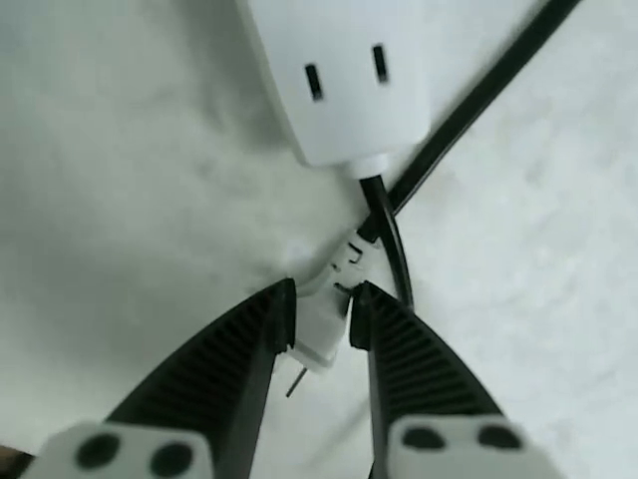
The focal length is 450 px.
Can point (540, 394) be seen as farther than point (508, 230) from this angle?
Yes

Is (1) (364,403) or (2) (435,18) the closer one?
(2) (435,18)

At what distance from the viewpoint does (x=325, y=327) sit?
125 mm

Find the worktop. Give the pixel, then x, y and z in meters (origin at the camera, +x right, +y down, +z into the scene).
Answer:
(121, 200), at (-0.045, -0.009, 0.098)

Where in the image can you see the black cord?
(478, 95)

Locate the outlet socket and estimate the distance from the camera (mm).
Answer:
(344, 90), 85 mm

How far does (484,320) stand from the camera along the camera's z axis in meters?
0.12

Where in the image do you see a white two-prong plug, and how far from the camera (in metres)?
(317, 340), 0.126 metres

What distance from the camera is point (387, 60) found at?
0.08 metres

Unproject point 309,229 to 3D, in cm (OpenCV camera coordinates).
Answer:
(-0.4, -0.3, 10.3)

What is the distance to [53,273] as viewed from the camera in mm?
109

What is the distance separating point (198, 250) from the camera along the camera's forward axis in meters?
0.11

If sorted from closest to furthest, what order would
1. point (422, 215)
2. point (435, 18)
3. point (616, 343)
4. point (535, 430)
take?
point (435, 18) < point (422, 215) < point (616, 343) < point (535, 430)

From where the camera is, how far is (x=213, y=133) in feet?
0.30

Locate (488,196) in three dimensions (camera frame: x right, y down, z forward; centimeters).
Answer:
(3.5, -1.0, 9.9)

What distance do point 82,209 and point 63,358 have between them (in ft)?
0.17

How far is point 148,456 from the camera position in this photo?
0.07 m

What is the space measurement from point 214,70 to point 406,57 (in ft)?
0.12

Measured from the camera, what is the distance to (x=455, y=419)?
0.08 meters
